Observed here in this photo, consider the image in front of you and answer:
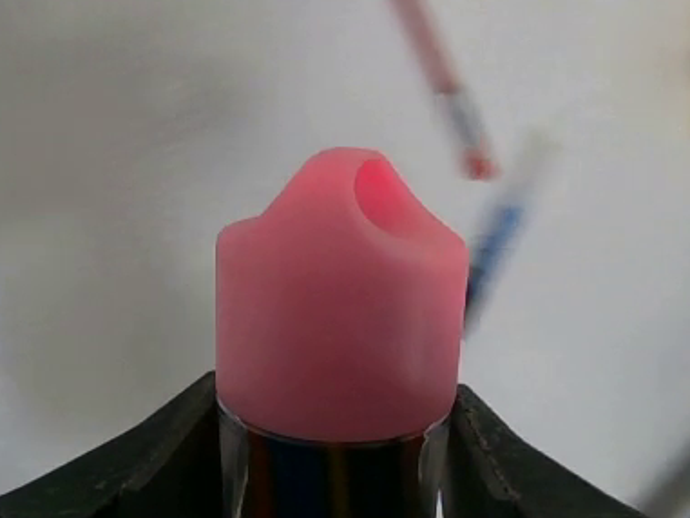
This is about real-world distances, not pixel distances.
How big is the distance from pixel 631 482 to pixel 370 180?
404 mm

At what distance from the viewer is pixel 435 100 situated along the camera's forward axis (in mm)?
250

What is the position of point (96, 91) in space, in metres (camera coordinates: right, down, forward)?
(-0.061, -0.041, 0.181)

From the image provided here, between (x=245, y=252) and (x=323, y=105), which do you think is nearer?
(x=245, y=252)

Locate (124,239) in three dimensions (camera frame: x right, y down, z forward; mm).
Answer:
(-60, -5, 195)

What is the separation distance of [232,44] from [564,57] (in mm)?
147

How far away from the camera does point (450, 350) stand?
0.117 m

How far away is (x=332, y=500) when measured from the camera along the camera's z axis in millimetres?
111

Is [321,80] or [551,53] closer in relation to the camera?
[321,80]

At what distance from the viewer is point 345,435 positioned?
109 mm

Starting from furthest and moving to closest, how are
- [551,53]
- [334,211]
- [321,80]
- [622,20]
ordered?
[622,20] > [551,53] > [321,80] > [334,211]

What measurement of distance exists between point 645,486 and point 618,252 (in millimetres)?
202

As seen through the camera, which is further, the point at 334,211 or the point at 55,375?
the point at 55,375

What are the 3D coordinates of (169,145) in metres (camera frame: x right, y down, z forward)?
(-0.047, -0.030, 0.196)

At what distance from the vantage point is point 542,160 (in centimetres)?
29.5

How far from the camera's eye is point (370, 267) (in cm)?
10.8

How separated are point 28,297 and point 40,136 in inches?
1.61

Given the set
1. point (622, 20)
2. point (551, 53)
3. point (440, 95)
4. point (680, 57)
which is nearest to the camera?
point (440, 95)

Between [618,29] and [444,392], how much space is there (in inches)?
9.42

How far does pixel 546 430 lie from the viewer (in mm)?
360

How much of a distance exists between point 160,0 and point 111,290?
0.077m

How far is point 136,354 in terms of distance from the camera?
0.206 metres

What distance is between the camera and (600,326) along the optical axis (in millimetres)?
363
